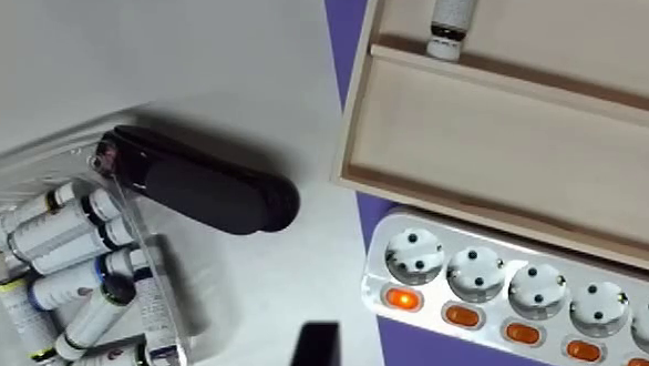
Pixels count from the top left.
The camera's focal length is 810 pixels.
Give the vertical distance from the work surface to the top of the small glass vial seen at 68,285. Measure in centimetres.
2.9

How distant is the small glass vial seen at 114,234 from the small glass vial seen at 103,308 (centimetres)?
5.5

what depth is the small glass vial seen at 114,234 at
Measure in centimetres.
56.3

